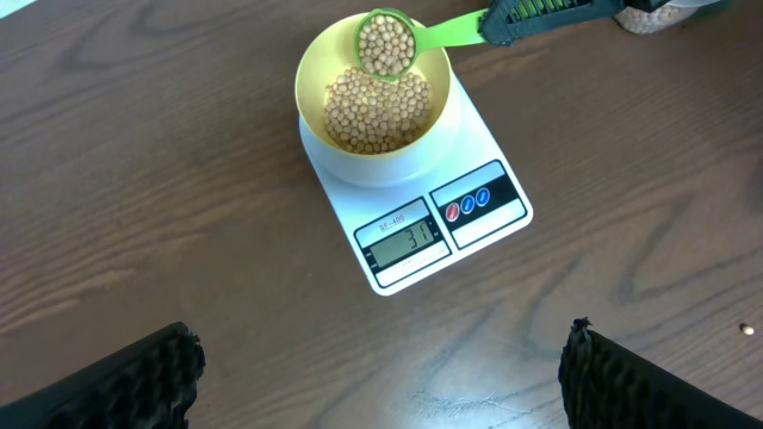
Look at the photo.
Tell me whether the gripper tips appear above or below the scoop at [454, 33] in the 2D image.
below

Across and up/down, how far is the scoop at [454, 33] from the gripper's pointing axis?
right by 47 mm, then up by 68 mm

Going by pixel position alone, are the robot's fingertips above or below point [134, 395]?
above

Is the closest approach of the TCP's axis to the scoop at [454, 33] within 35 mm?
nope

